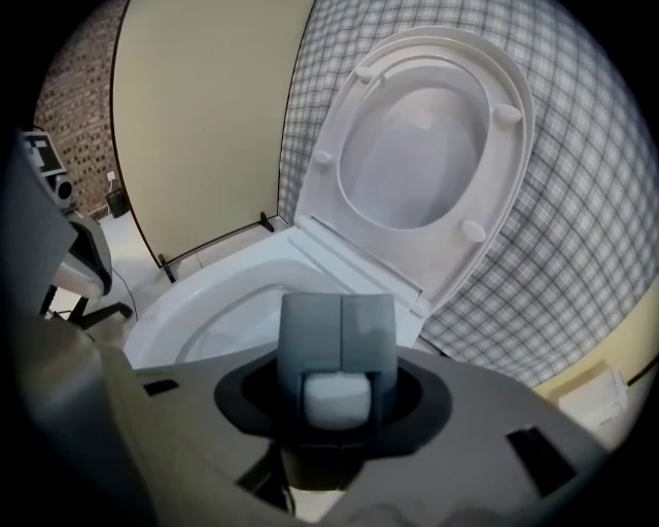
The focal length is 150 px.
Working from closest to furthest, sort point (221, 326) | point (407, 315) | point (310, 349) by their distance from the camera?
point (310, 349)
point (407, 315)
point (221, 326)

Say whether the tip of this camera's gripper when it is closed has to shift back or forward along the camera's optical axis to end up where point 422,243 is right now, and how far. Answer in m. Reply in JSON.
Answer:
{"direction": "forward", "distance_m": 0.129}

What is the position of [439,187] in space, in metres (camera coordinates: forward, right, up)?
(0.231, 0.197, 0.132)

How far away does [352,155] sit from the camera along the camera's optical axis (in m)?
0.283

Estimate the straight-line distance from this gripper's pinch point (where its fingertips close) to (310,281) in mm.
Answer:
240

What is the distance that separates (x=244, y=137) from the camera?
656 millimetres

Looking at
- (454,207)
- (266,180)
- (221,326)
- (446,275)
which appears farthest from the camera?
(266,180)

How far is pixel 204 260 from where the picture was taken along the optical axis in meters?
0.761

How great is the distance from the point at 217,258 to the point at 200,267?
112 millimetres

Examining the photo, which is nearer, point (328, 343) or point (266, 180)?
point (328, 343)

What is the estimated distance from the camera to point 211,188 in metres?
0.685

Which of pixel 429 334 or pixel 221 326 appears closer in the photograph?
pixel 221 326

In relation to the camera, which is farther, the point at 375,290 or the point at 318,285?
the point at 318,285

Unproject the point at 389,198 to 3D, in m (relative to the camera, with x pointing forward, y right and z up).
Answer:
(0.292, 0.122, 0.128)

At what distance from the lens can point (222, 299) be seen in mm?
258

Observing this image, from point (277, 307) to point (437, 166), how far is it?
47.4 cm

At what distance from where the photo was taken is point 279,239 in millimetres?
356

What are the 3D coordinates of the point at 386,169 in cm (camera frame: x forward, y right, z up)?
(27.6, 11.4, 18.5)

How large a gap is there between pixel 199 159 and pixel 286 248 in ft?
2.456

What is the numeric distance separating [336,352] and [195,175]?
3.183ft

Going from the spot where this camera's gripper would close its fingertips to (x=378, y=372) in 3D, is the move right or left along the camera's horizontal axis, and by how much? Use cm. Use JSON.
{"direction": "right", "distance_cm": 2.9}

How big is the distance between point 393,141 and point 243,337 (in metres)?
0.549

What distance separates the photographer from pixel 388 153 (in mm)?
263

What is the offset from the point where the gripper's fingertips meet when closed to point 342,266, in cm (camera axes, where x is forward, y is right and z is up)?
(20.9, 3.3, 4.3)

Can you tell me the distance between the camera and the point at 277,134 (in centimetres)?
78.5

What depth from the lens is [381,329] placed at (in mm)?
68

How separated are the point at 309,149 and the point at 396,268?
0.742 m
